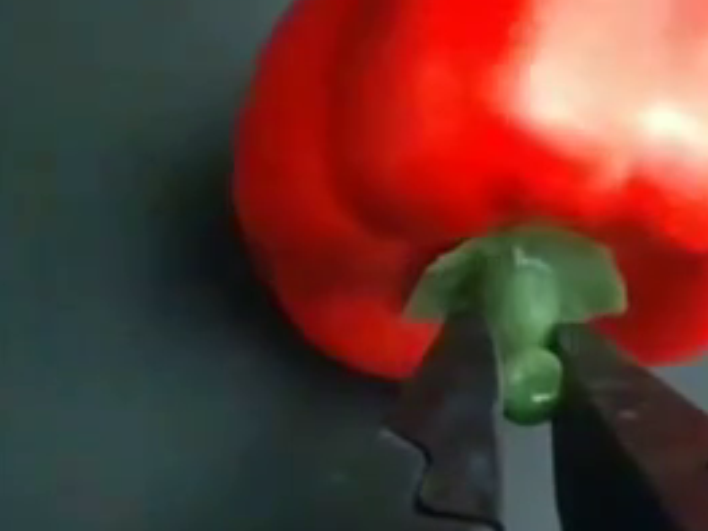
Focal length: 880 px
Operator: How far is the red pepper @ (x=542, y=98) from where the picture was taken in centimetres? Just the number.
Robot: 9.0
Operator: Distance of pixel (x=650, y=6) from the lens in centimetres? Just the number.
Robot: 9.7
Operator: Guess how far pixel (x=243, y=376) is from the lens. Report lengths in centimetres. Just the number.
Robot: 13.7
Operator: Could you estimate how far pixel (x=211, y=362) is from the camera in centimetres? Just the number.
Robot: 13.6
Operator: I'd like the distance from the camera to pixel (x=690, y=365). Report lengths in centimetres. Just the number.
Robot: 17.3
